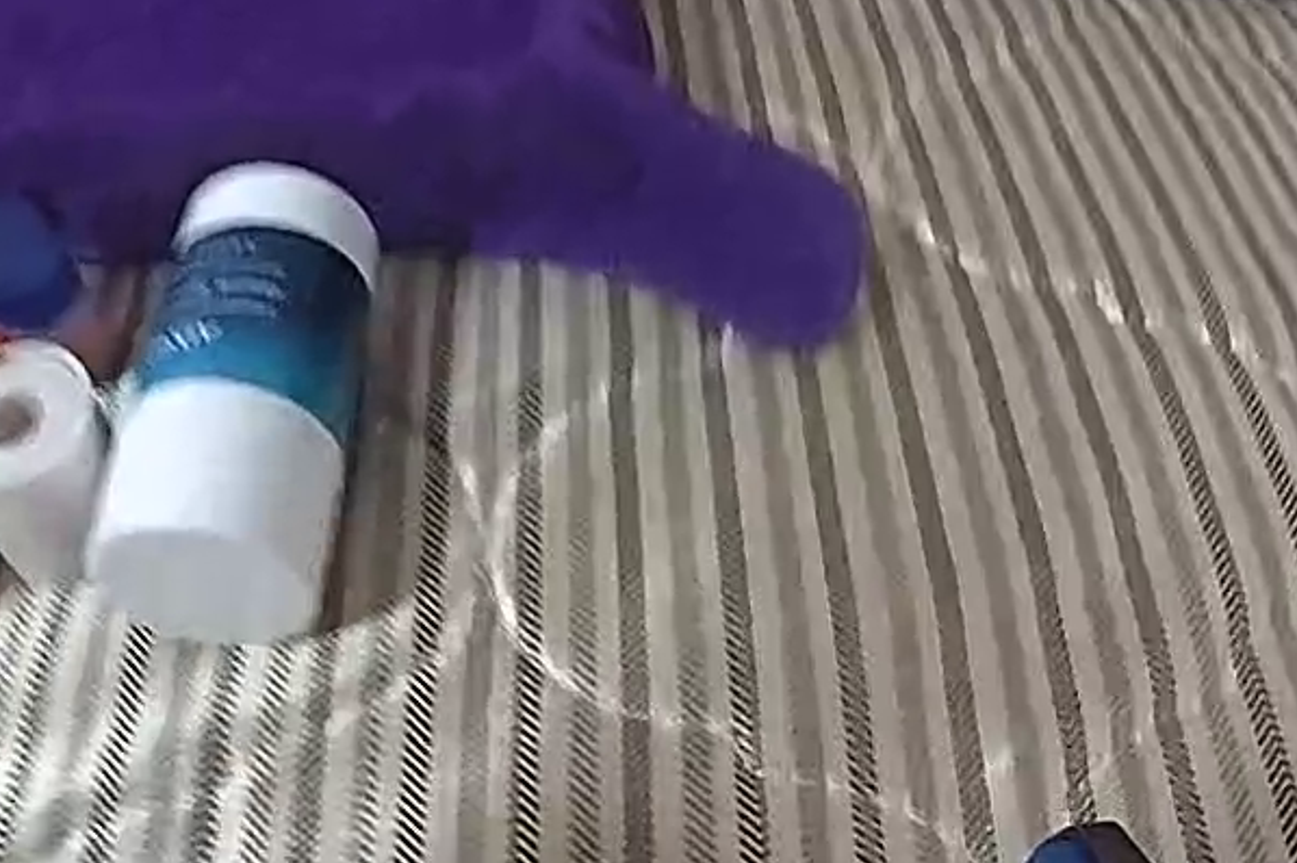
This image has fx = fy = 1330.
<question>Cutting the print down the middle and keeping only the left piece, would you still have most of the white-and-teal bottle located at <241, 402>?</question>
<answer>yes</answer>
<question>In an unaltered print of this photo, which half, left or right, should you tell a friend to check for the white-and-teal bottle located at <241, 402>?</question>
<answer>left</answer>
